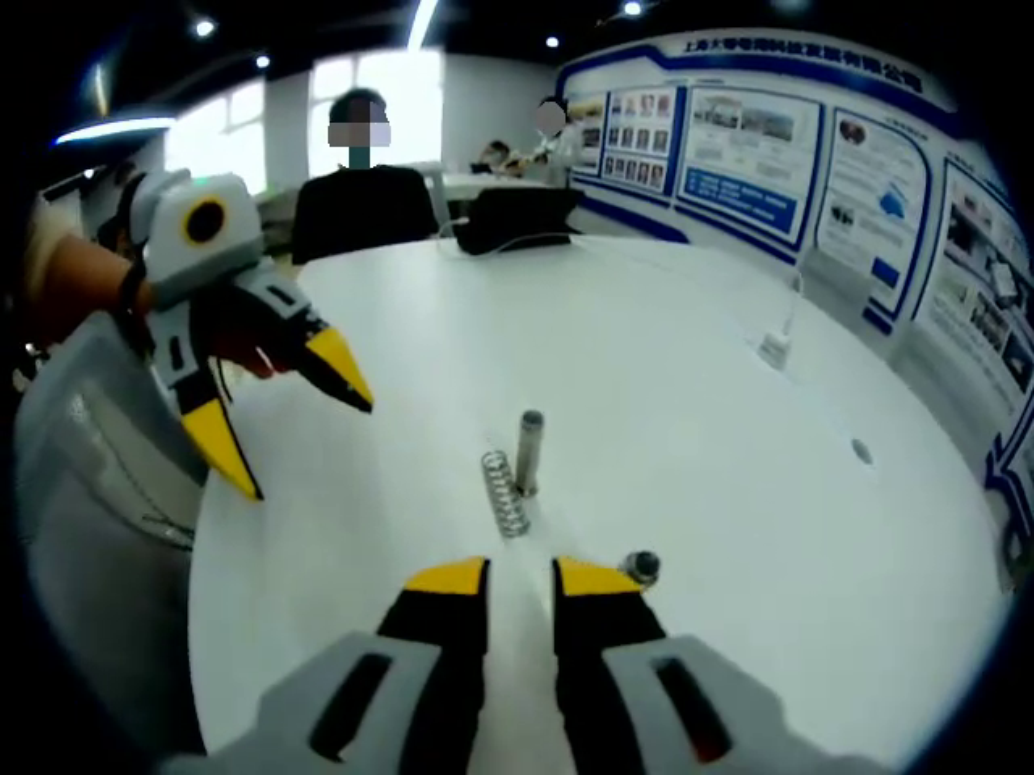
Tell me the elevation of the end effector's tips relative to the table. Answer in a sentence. I'd estimate 4.1cm.
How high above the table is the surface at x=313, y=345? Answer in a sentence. It's 9.1cm up.
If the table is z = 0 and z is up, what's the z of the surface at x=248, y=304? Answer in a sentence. It's 10.9cm up.
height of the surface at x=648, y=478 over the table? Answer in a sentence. It's 0.0cm up.
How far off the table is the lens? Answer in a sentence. The camera is at 16.9cm.
